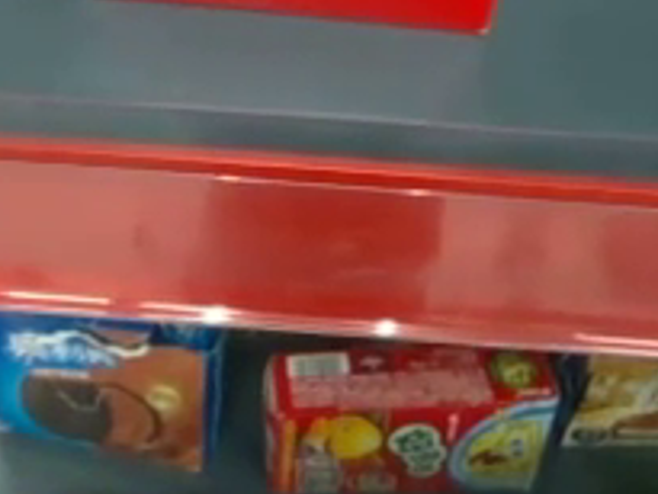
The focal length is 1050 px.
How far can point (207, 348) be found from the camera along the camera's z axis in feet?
1.82

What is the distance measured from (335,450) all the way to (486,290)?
366mm

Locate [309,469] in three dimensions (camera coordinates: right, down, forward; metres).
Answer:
(-0.012, 0.125, 0.589)

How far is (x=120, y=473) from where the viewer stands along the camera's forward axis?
599 mm

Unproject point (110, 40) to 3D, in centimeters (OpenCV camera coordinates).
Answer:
(-4.9, -4.6, 22.8)

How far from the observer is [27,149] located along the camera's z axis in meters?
0.21

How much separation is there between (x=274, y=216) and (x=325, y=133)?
0.067ft

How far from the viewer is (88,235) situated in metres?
0.22

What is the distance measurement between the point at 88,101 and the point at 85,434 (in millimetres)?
422

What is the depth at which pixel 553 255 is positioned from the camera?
225 mm

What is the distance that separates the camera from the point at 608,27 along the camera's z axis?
247 mm

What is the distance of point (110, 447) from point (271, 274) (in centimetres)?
41.5

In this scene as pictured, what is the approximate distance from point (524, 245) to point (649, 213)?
2.5 cm

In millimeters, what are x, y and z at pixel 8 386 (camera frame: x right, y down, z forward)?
(-184, 80, 583)

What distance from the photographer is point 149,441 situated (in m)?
0.60

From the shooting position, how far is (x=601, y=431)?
622 mm

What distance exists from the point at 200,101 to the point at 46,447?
43.7 centimetres

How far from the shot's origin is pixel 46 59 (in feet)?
0.73
